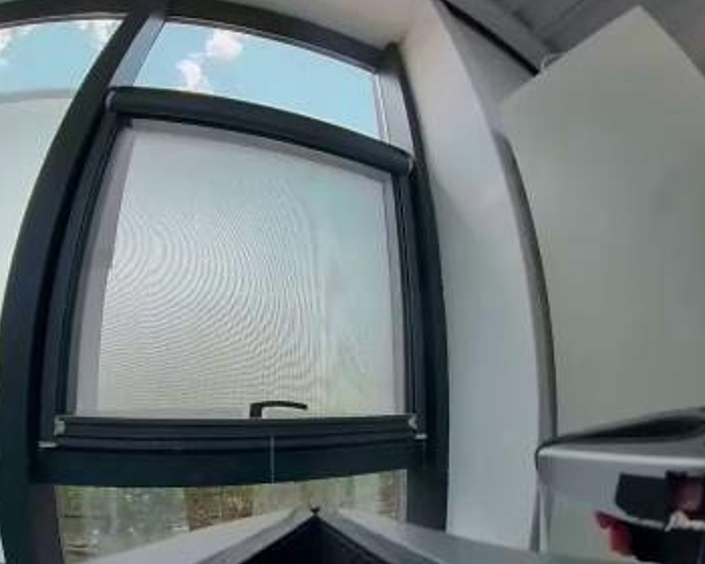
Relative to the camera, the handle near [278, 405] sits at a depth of 0.591 metres.
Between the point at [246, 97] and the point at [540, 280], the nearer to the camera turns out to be the point at [540, 280].
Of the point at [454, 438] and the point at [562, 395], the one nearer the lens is the point at [562, 395].
